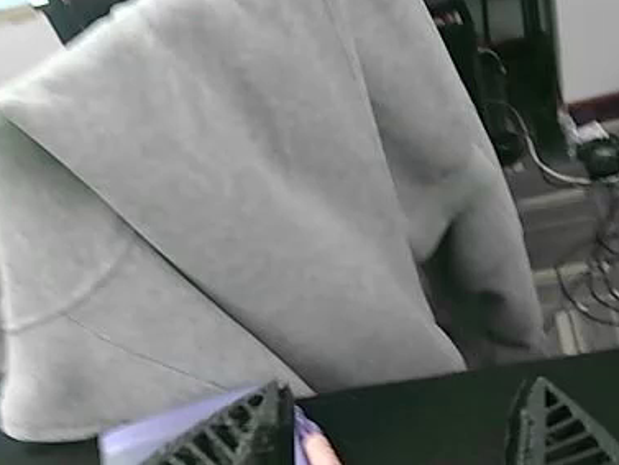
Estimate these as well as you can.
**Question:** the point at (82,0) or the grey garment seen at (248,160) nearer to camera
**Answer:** the grey garment seen at (248,160)

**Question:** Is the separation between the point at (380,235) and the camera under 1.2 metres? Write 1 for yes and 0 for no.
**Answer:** 1

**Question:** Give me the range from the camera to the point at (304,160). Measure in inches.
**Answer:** around 19 inches

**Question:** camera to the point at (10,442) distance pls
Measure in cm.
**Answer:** around 54 centimetres

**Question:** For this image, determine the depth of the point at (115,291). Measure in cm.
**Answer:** around 44 centimetres

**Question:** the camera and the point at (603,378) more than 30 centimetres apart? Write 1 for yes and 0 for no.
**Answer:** 1

